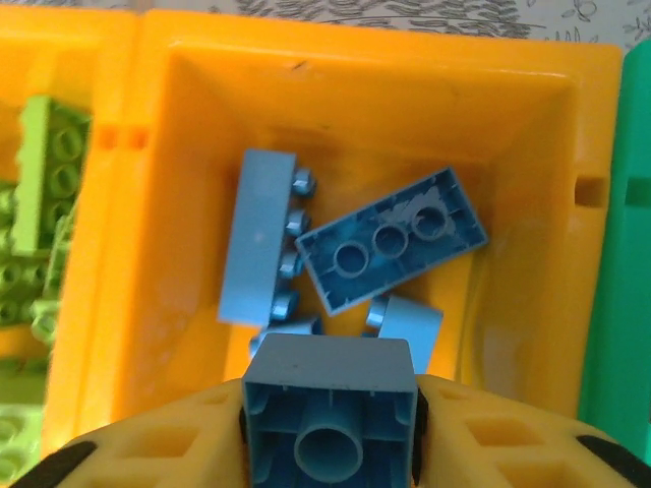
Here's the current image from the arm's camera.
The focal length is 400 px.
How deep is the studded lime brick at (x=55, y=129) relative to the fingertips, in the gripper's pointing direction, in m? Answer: roughly 0.094 m
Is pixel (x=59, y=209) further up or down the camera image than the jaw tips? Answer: up
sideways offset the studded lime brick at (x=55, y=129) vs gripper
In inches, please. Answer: left: 4.3 in
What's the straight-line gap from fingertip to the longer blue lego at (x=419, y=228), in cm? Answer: roughly 7.4 cm
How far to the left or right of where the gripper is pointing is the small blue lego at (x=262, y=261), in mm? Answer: left: 24 mm
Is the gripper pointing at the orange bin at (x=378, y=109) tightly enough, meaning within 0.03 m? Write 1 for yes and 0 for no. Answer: 0
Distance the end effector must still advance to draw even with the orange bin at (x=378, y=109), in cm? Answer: roughly 5.9 cm
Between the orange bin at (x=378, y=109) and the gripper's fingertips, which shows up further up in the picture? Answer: the orange bin at (x=378, y=109)
